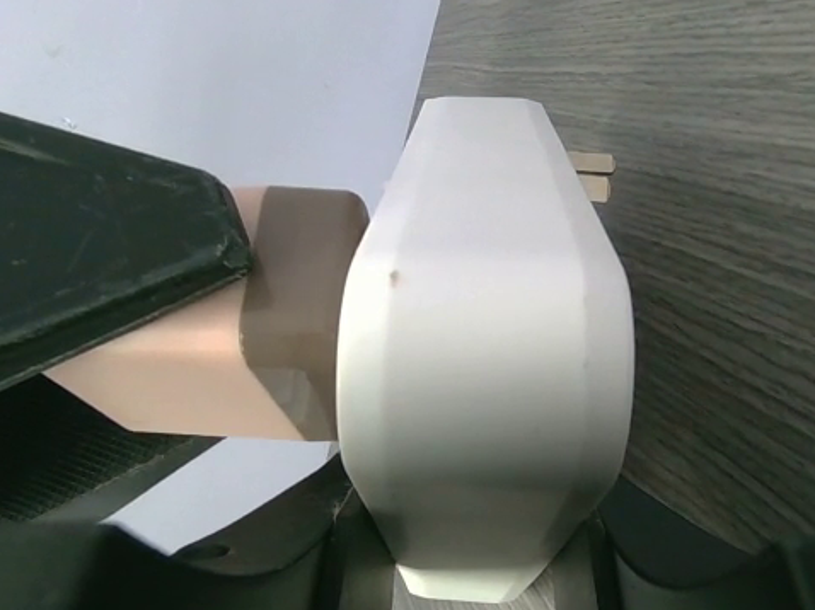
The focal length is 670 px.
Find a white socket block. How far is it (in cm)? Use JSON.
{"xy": [485, 353], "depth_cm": 7.5}
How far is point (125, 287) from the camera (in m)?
0.074
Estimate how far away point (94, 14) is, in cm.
32.7
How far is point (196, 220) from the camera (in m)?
0.076
